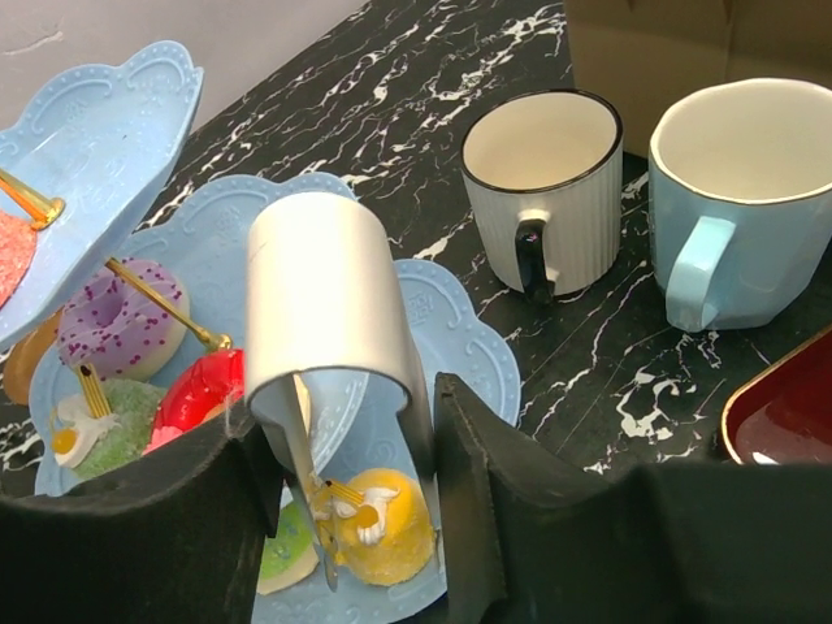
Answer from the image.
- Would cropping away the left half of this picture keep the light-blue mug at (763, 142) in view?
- Yes.
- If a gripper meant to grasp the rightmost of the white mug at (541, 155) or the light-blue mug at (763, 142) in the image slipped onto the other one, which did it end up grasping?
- The white mug.
